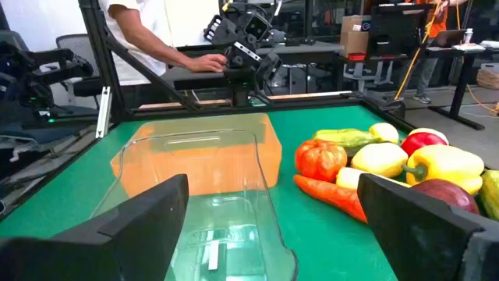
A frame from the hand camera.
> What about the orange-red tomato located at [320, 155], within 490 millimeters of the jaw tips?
yes
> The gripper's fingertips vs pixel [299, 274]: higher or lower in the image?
higher
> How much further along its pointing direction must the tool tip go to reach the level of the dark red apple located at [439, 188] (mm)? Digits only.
152
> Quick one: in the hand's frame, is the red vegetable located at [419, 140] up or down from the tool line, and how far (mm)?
down 85
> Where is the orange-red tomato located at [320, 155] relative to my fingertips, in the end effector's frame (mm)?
right 87, then down 98, then forward 254
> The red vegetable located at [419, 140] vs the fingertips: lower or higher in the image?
higher
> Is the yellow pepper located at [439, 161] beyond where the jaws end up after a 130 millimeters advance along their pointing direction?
yes
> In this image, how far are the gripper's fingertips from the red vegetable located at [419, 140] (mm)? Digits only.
394
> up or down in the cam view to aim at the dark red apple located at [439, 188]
down
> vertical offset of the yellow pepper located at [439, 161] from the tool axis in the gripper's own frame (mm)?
down 83
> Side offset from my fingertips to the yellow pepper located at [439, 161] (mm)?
right 228
